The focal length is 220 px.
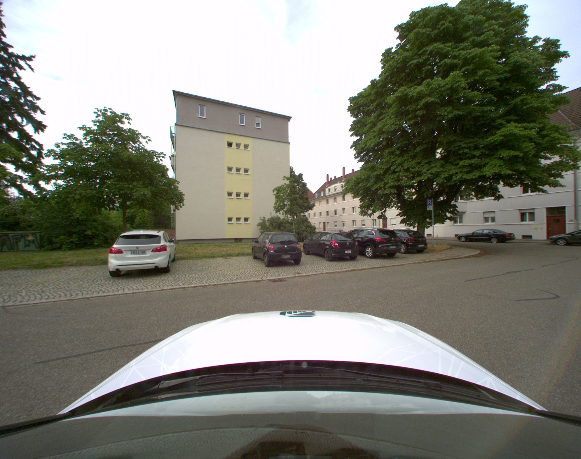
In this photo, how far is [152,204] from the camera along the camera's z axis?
37.5ft

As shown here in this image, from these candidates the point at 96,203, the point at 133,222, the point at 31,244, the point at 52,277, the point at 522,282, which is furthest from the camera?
the point at 133,222

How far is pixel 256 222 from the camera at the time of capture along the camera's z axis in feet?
82.3

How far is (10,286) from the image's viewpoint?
6351 mm

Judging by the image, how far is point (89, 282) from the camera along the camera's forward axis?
691cm

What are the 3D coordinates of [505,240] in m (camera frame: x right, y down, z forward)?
(21.07, 1.19, 21.76)

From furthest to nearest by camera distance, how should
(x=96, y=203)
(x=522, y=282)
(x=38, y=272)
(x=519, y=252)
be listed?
(x=519, y=252)
(x=96, y=203)
(x=38, y=272)
(x=522, y=282)

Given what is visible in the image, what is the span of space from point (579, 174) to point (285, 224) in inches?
1096

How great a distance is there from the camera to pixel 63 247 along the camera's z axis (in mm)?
15312

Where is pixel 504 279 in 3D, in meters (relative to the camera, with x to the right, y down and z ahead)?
(6.13, 1.48, 6.36)

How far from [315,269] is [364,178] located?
10.8 meters

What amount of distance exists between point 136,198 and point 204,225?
12.5 metres

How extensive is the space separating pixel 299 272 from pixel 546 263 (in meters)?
10.6

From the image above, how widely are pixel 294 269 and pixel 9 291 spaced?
27.2ft

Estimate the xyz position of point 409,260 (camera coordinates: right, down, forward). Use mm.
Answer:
(5838, 1604, 11038)

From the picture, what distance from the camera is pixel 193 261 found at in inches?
425

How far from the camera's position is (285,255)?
933cm

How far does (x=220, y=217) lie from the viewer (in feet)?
77.0

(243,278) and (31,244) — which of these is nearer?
(243,278)

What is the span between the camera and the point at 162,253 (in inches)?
302

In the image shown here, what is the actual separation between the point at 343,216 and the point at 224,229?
34.6m

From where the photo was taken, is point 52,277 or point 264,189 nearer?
point 52,277

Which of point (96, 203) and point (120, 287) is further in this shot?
point (96, 203)
